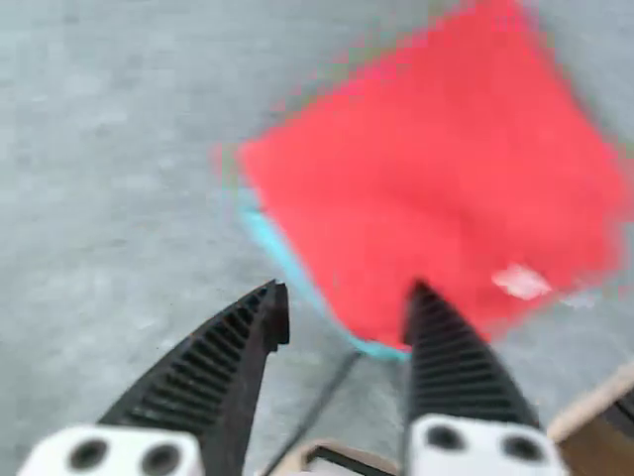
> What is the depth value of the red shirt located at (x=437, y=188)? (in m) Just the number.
0.263
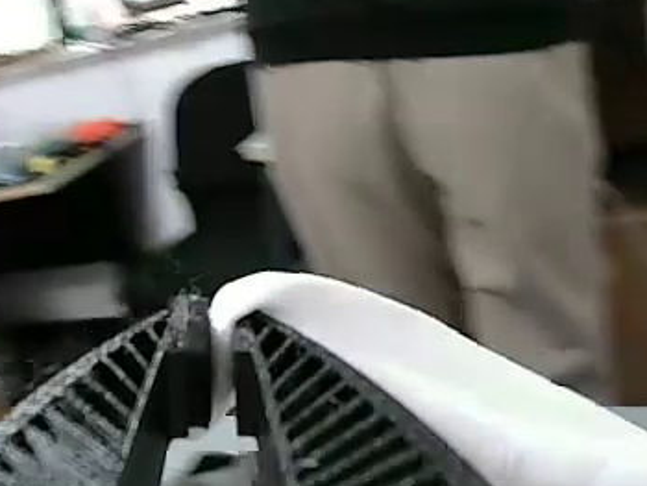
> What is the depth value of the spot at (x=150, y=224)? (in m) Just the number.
2.596
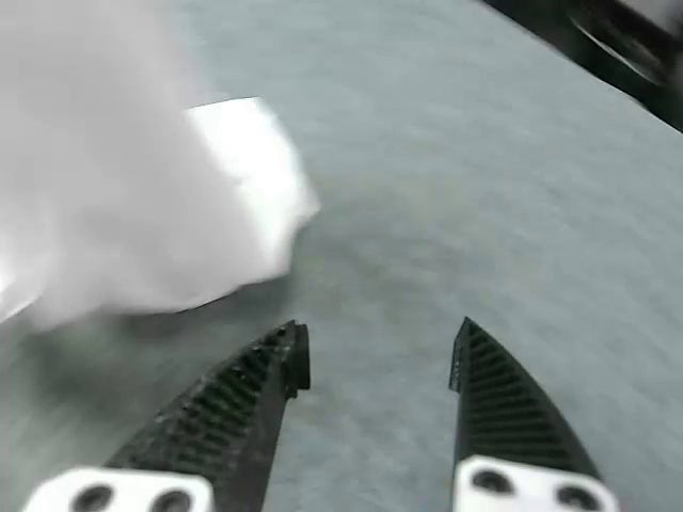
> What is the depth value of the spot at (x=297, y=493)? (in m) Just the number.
0.292
